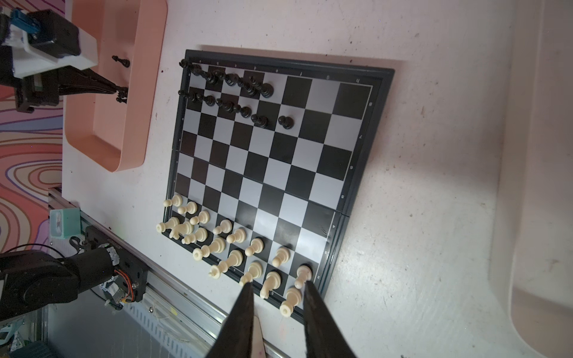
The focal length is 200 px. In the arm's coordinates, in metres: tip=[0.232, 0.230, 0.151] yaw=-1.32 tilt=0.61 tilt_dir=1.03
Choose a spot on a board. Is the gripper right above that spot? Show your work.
Board: pixel (275, 179)
Spot straight below the gripper: (326, 227)
Gap right in the image ≈ -0.055 m
Gap up in the image ≈ 0.044 m
Image right, in the arm's axes = (cos(yaw), sin(yaw)) = (cos(-1.32), sin(-1.32)) = (0.248, -0.969)
Image up, in the arm's axes = (-sin(yaw), cos(yaw)) = (0.969, 0.248)
Move = gap right · image right + gap up · image up = -0.055 · (0.248, -0.969) + 0.044 · (0.969, 0.248) = (0.029, 0.064) m
New position = tip + move = (0.232, 0.230) + (0.029, 0.064) = (0.261, 0.294) m
Distance to move = √(0.029² + 0.064²) = 0.070 m
Lined up (within 0.02 m)? 0.070 ≥ 0.02, so no
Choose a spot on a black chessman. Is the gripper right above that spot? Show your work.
Black chessman: pixel (265, 88)
Spot straight below the gripper: (326, 227)
Gap right in the image ≈ -0.061 m
Gap up in the image ≈ 0.133 m
Image right, in the arm's axes = (cos(yaw), sin(yaw)) = (cos(-1.32), sin(-1.32)) = (0.248, -0.969)
Image up, in the arm's axes = (-sin(yaw), cos(yaw)) = (0.969, 0.248)
Move = gap right · image right + gap up · image up = -0.061 · (0.248, -0.969) + 0.133 · (0.969, 0.248) = (0.114, 0.092) m
New position = tip + move = (0.232, 0.230) + (0.114, 0.092) = (0.346, 0.322) m
Distance to move = √(0.114² + 0.092²) = 0.146 m
Lined up (within 0.02 m)? 0.146 ≥ 0.02, so no
